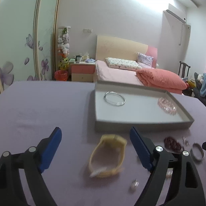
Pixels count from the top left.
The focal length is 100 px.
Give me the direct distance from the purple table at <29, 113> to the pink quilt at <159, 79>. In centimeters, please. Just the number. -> 132.6
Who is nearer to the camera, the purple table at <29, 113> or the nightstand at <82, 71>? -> purple table
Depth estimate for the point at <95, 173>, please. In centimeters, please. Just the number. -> 12.6
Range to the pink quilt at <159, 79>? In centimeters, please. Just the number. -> 112.4
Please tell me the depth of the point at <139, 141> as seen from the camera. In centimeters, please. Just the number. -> 8.7
